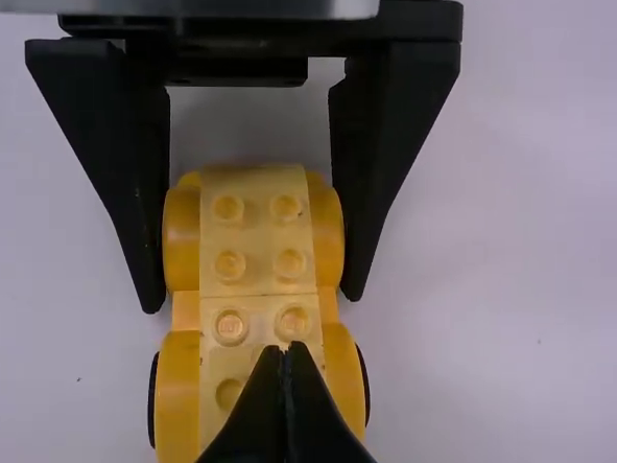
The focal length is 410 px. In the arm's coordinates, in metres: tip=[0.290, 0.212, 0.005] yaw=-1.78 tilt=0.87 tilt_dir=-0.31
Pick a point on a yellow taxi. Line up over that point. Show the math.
Yellow taxi: at (257, 232)
Where the gripper would land: (271, 375)
Gap right in the image ≈ -0.007 m
Gap up in the image ≈ 0.035 m
Image right, in the arm's axes = (cos(yaw), sin(yaw)) = (cos(-1.78), sin(-1.78)) = (-0.208, -0.978)
Image up, in the arm's axes = (-sin(yaw), cos(yaw)) = (0.978, -0.208)
Move = gap right * image right + gap up * image up = -0.007 * (-0.208, -0.978) + 0.035 * (0.978, -0.208) = (0.036, 0.000) m
New position = tip + move = (0.290, 0.212) + (0.036, 0.000) = (0.326, 0.212) m
Length of the move = sqrt(0.036^2 + 0.000^2) = 0.036 m
Lined up to begin with (within 0.02 m)? 0.036 >= 0.02, so no
